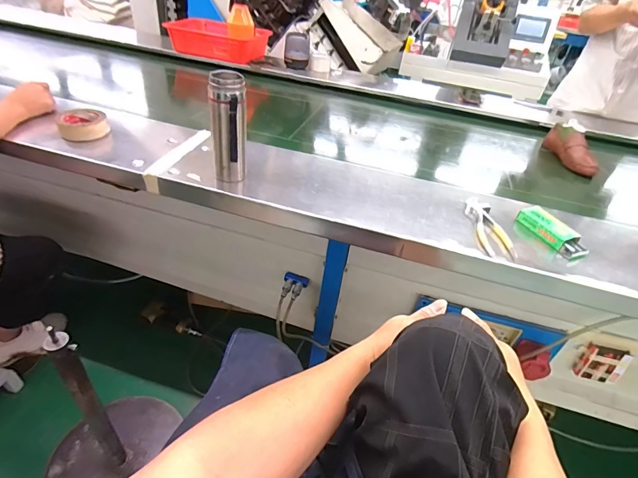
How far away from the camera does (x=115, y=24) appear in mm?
2200

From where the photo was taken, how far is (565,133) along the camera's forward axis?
1144 millimetres

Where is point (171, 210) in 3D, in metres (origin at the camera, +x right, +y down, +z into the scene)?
(-0.418, -0.081, 1.035)

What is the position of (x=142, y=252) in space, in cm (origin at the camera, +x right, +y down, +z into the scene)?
(-56.6, 4.3, 117.0)

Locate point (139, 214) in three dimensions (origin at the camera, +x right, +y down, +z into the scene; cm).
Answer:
(-51.9, -7.0, 105.6)

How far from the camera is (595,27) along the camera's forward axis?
4.391 ft

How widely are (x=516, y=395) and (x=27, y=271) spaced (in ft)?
3.378

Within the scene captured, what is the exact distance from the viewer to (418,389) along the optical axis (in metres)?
0.350

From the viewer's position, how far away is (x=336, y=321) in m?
1.044

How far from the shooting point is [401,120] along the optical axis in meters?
2.566

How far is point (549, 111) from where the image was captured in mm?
1472

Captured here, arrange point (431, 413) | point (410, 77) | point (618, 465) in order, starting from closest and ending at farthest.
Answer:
point (431, 413) < point (618, 465) < point (410, 77)

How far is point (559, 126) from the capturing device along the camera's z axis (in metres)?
1.176

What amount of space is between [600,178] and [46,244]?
203.8 centimetres

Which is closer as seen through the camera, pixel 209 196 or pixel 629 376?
pixel 209 196

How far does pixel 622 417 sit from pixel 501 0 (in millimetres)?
2144

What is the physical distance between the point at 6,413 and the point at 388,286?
1153 millimetres

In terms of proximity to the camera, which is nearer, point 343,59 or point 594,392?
point 594,392

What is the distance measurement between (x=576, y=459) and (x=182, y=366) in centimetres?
124.7

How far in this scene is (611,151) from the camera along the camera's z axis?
4.888ft

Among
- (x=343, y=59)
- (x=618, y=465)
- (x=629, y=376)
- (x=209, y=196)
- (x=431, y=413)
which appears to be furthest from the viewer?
(x=343, y=59)

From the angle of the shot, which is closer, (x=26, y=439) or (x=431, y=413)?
(x=431, y=413)

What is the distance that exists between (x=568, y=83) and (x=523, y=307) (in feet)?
3.764
